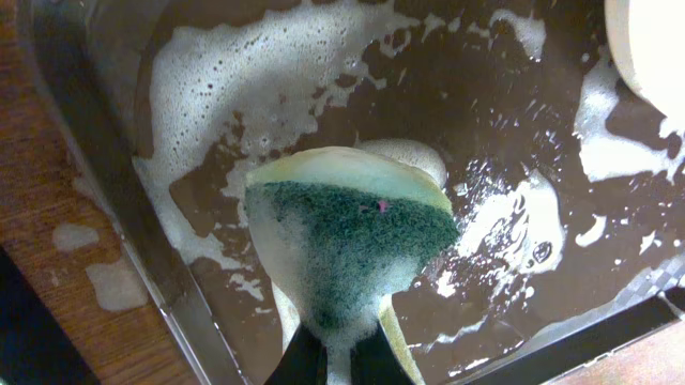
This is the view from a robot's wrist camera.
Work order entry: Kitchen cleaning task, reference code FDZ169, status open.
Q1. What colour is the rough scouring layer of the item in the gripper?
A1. The scouring layer is dark green.

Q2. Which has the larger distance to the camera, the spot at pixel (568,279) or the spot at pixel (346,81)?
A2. The spot at pixel (568,279).

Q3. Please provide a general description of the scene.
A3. A gripper holds a bent, soapy sponge over a dark, wet surface with a raised rim. Patches of white foam are spread across the surface, and some suds have also landed on the brown wood-like surface outside the rim. Part of a white object is visible in the upper right corner.

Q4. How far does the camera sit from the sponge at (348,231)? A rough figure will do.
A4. 8 centimetres.

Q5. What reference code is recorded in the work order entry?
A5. FDZ169

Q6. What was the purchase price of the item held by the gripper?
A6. The price cannot be determined from the photo.

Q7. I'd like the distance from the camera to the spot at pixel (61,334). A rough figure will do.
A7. 16 centimetres.

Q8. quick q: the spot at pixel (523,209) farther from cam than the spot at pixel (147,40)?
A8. Yes.

